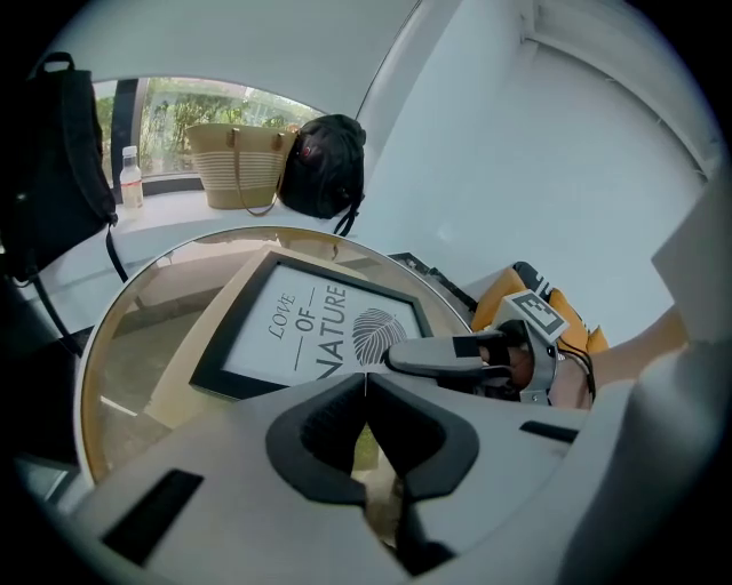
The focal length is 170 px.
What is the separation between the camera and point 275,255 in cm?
19.6

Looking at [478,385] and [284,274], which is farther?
[284,274]

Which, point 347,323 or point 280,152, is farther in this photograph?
point 280,152

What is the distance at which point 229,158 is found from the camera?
1.131 ft

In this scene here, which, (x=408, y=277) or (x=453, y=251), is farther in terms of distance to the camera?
(x=453, y=251)

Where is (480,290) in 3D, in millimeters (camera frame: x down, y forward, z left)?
(4, 1488, -1129)

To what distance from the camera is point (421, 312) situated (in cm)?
22.6

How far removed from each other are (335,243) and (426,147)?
88.1 cm

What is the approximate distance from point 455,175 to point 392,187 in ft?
2.616

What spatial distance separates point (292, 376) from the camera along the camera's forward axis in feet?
0.346

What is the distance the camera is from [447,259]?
1.585 meters

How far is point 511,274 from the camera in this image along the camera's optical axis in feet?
3.272

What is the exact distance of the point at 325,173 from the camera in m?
0.478

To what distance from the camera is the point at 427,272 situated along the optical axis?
5.518ft

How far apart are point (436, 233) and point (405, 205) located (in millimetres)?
639

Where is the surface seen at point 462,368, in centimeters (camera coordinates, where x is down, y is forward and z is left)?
(6.2, 11.9, -7.8)

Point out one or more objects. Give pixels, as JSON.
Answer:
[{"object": "window", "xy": [172, 103]}]

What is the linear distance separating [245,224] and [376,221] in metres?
0.720
